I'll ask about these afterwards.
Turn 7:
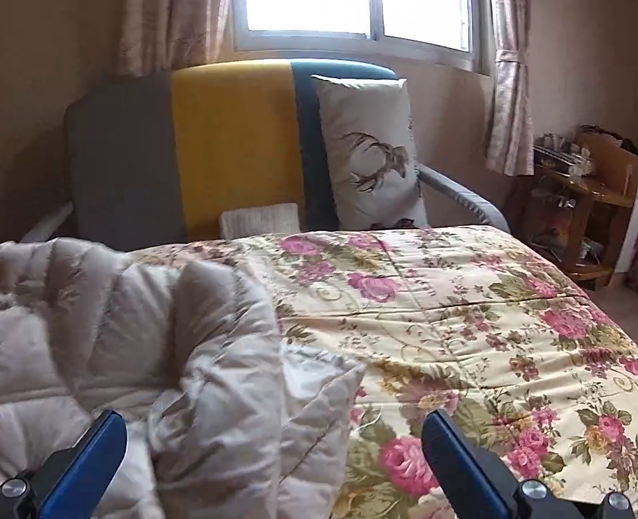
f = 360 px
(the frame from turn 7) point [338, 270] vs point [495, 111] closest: point [338, 270]
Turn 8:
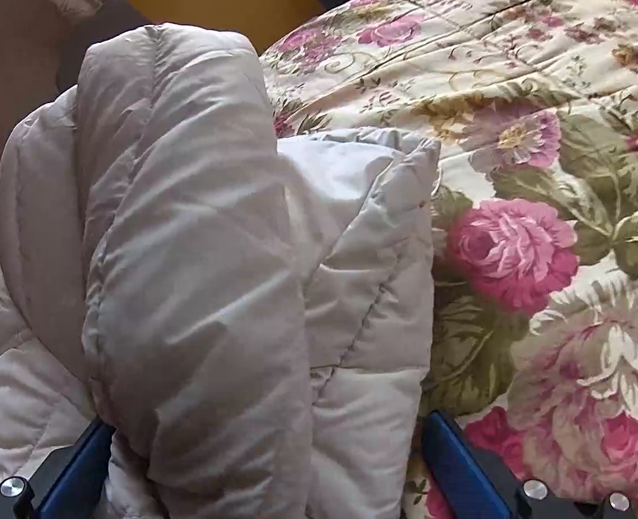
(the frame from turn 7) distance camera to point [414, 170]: 44 inches
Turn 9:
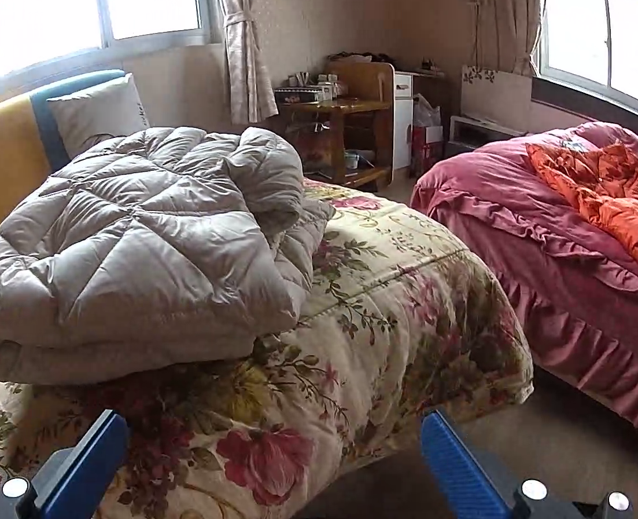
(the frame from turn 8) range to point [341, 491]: 3 inches
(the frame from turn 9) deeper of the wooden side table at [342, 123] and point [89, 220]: the wooden side table at [342, 123]
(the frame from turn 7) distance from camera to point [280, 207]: 43 inches
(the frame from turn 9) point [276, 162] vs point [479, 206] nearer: point [276, 162]
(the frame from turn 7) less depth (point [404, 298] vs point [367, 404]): point [367, 404]
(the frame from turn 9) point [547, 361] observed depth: 30 inches
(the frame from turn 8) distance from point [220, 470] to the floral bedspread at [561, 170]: 7 inches
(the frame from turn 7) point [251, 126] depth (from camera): 42 inches
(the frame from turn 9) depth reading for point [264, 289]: 10 inches
